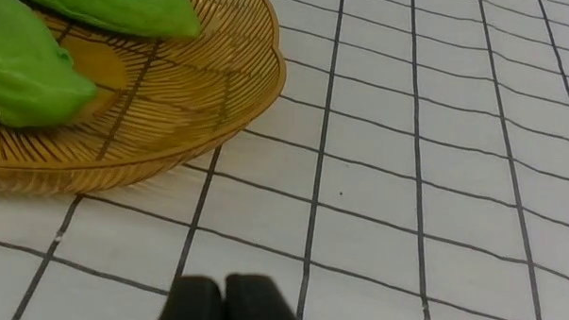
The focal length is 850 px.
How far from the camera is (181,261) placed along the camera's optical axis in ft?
1.116

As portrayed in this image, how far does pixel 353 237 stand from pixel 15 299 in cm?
14.9

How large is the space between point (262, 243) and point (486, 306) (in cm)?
9.6

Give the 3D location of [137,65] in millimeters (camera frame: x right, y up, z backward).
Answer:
(-76, 49, -435)

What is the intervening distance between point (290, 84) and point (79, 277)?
0.634 feet

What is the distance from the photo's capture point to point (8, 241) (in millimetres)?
322

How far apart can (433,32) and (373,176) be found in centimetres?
18.7

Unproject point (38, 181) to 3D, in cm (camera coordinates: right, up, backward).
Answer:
(-9.2, -0.8, -31.3)

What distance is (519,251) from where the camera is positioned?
0.405 m

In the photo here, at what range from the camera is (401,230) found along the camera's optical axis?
39.3 centimetres

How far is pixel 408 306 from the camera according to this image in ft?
1.166

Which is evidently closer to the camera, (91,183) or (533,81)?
(91,183)

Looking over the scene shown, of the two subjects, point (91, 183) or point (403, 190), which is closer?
point (91, 183)

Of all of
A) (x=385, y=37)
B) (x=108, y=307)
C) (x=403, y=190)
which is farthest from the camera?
(x=385, y=37)

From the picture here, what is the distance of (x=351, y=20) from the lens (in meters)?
0.557

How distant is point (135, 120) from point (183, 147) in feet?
0.232

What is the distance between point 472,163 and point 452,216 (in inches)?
2.06

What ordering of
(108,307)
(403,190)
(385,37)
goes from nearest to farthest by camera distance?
(108,307)
(403,190)
(385,37)

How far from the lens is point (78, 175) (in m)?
0.312

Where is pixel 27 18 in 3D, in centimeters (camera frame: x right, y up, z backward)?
(-10.9, 6.0, -35.4)

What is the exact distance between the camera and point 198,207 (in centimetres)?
36.8

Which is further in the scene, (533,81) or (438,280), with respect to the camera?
(533,81)

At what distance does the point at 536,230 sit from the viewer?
42.3cm
